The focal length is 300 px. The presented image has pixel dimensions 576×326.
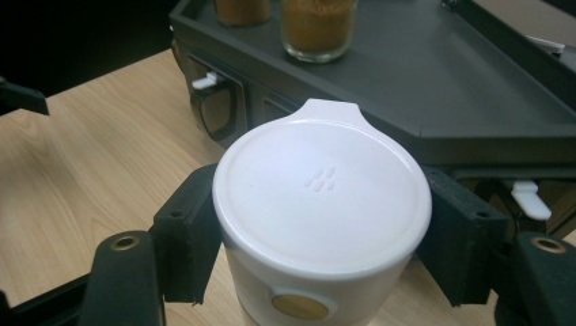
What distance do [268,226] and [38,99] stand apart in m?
0.393

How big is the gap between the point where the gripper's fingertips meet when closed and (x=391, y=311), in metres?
0.189

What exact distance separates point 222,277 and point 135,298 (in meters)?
0.234

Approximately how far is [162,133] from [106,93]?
0.179 m

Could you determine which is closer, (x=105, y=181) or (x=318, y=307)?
(x=318, y=307)

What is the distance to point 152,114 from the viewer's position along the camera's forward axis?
0.455 meters

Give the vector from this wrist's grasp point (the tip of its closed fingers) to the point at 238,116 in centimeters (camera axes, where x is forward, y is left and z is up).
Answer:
(17.9, 5.7, 5.3)

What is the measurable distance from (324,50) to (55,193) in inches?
13.86

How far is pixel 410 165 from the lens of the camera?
0.086 meters

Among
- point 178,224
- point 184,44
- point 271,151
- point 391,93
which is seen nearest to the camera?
point 178,224

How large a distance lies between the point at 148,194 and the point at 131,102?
0.217m

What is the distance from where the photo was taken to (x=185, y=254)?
2.72 inches

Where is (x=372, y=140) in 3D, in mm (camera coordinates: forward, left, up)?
(93, -27, 7)

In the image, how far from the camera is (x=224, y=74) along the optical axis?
27.4 cm

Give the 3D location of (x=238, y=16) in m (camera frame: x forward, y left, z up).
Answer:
(0.292, 0.049, 0.145)

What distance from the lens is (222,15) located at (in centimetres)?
29.6

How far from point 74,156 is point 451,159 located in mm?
445

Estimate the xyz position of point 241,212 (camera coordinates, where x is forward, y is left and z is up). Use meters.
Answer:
(0.072, 0.011, -0.012)

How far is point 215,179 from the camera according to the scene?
0.262 feet

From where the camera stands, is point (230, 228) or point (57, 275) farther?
point (57, 275)

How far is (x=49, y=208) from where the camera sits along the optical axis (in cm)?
33.6

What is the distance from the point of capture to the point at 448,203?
7.6 cm

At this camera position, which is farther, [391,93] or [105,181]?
[105,181]

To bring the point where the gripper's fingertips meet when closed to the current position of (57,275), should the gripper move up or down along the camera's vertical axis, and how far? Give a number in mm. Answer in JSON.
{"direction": "down", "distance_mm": 100}

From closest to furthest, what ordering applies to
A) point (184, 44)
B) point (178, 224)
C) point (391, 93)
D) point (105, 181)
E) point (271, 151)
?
point (178, 224) < point (271, 151) < point (391, 93) < point (184, 44) < point (105, 181)

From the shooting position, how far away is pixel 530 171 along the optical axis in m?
0.186

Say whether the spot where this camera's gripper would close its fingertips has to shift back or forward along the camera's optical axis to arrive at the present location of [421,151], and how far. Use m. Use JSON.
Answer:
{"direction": "forward", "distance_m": 0.067}
